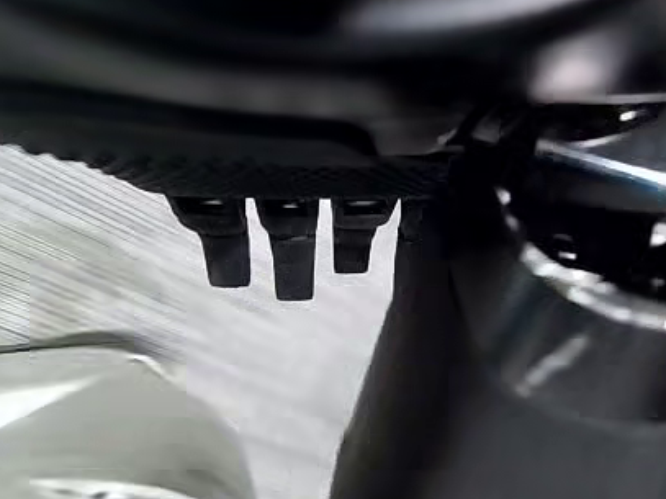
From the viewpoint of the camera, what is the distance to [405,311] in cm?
8.4

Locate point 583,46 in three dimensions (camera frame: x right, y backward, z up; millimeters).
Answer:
(29, -55, 23)

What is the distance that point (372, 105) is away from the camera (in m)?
0.060

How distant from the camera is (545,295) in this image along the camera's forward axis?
0.211ft

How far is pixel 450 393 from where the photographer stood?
0.242 feet

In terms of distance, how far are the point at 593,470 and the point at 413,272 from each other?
0.039 metres

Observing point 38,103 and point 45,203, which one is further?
point 45,203

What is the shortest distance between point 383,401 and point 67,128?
6.3 cm

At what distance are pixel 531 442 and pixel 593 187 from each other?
3.9 centimetres

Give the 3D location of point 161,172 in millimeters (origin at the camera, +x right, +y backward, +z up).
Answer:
(-25, -77, 11)

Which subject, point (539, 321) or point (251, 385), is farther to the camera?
point (251, 385)

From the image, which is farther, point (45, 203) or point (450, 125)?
point (45, 203)

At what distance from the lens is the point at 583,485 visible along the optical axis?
0.070 m

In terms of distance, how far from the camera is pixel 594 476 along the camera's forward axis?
0.069 m

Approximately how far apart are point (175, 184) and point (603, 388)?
0.229 ft

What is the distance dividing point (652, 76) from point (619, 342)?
0.112ft

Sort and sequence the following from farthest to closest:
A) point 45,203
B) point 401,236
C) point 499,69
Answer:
point 45,203
point 401,236
point 499,69

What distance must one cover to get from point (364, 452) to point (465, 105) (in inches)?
2.39

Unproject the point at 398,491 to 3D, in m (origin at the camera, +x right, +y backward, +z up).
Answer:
(0.011, -0.079, -0.039)

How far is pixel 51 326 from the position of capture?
0.559m

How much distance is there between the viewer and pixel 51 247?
0.556m

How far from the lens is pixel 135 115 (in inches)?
2.54

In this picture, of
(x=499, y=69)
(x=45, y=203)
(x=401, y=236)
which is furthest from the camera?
(x=45, y=203)
